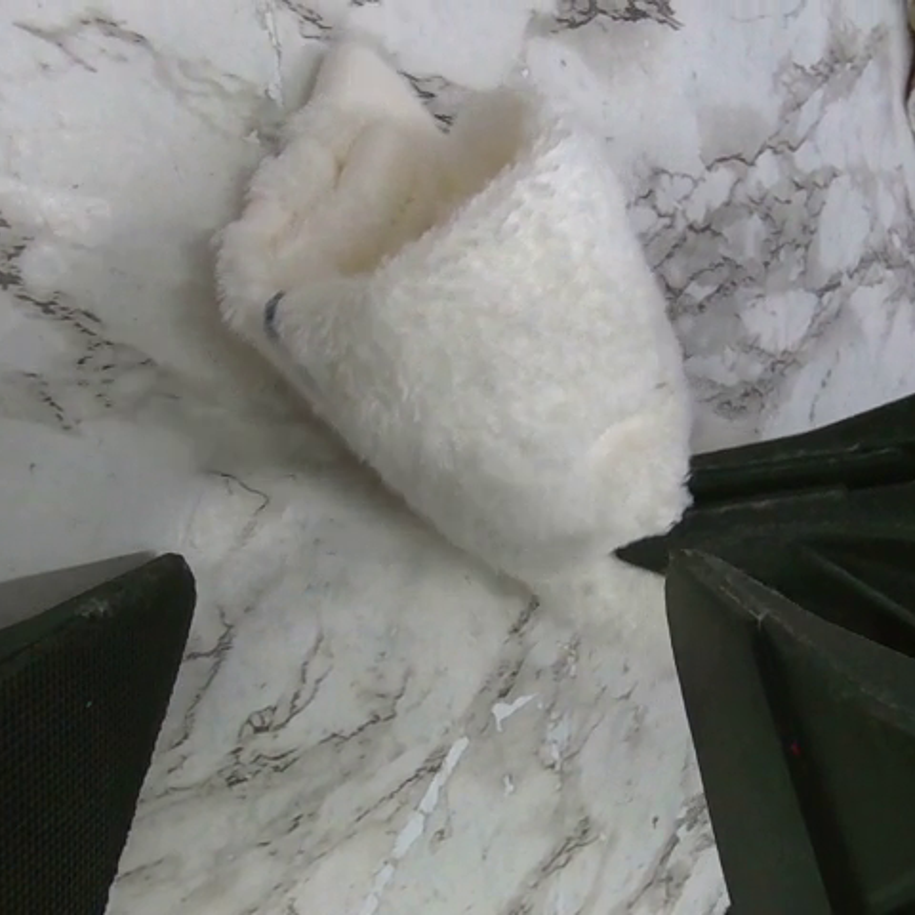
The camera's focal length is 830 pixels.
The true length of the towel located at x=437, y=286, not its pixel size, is 10.8 centimetres.
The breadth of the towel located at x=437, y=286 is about 6.1 centimetres.
